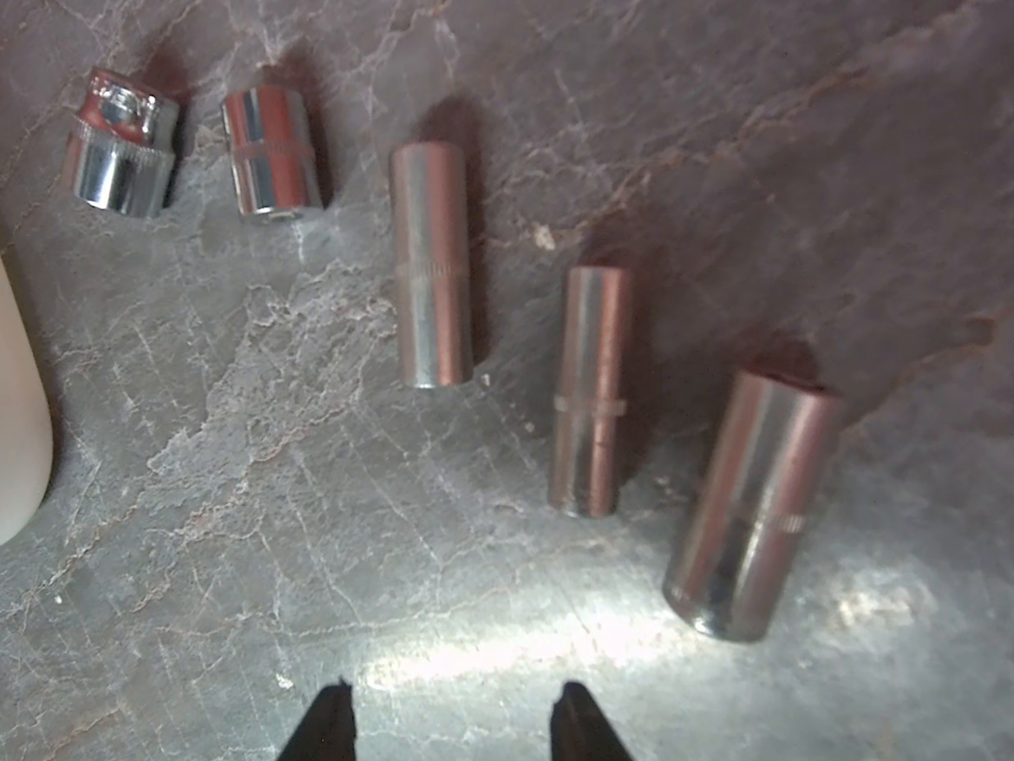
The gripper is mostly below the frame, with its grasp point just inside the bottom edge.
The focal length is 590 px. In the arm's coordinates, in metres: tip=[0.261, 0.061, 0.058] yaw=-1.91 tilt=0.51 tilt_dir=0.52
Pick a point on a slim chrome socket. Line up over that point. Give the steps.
Slim chrome socket: at (590, 404)
Where the gripper would land: (529, 587)
Gap right in the picture ≈ 0.015 m
Gap up in the picture ≈ 0.045 m
Picture right, in the arm's axes = (cos(yaw), sin(yaw)) = (cos(-1.91), sin(-1.91)) = (-0.333, -0.943)
Picture up, in the arm's axes = (-sin(yaw), cos(yaw)) = (0.943, -0.333)
Move = gap right × picture right + gap up × picture up = 0.015 × (-0.333, -0.943) + 0.045 × (0.943, -0.333) = (0.037, -0.029) m
Target = tip + move = (0.261, 0.061) + (0.037, -0.029) = (0.298, 0.032) m
Length of the move = √(0.037² + (-0.029)²) = 0.047 m
Lined up already (within 0.02 m)? 0.047 ≥ 0.02, so no
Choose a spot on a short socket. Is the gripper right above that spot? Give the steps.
Short socket: at (266, 126)
Where the gripper would land: (529, 587)
Gap right in the picture ≈ -0.057 m
Gap up in the picture ≈ 0.100 m
Picture right, in the arm's axes = (cos(yaw), sin(yaw)) = (cos(-1.91), sin(-1.91)) = (-0.333, -0.943)
Picture up, in the arm's axes = (-sin(yaw), cos(yaw)) = (0.943, -0.333)
Move = gap right × picture right + gap up × picture up = -0.057 × (-0.333, -0.943) + 0.100 × (0.943, -0.333) = (0.113, 0.020) m
Target = tip + move = (0.261, 0.061) + (0.113, 0.020) = (0.374, 0.081) m
Length of the move = √(0.113² + 0.020²) = 0.115 m
Lined up (within 0.02 m)? 0.115 ≥ 0.02, so no
